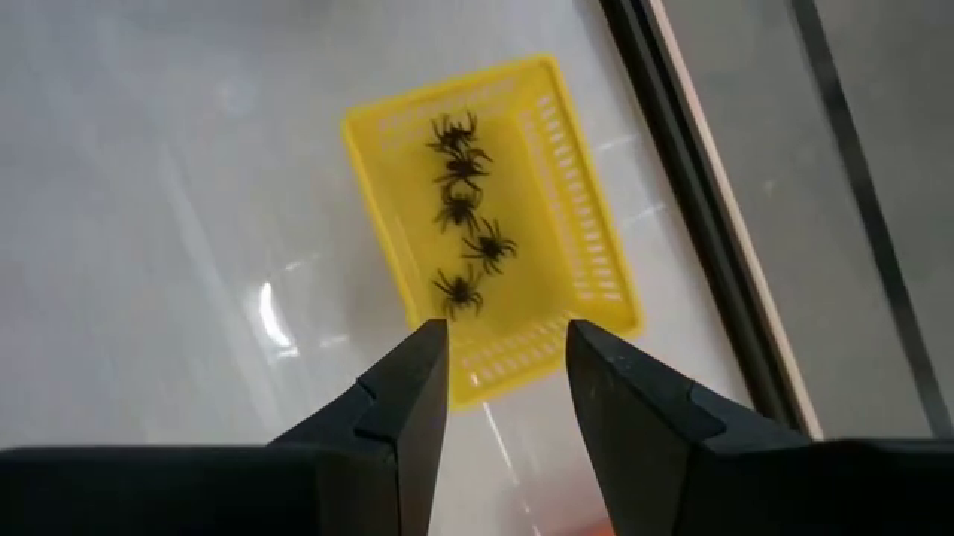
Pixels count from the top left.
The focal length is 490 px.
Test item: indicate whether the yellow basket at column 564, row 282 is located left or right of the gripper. right
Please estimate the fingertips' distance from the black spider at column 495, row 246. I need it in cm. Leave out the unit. 18.3
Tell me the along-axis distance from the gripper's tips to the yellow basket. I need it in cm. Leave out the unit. 17.9
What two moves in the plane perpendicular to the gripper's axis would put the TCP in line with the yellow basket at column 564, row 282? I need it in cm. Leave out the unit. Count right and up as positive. (4.4, -5.8)
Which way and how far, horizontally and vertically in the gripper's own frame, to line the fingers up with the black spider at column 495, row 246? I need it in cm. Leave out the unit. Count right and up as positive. (0.2, -3.5)
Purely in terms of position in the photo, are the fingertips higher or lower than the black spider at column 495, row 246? lower
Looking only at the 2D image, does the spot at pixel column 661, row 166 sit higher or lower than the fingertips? higher
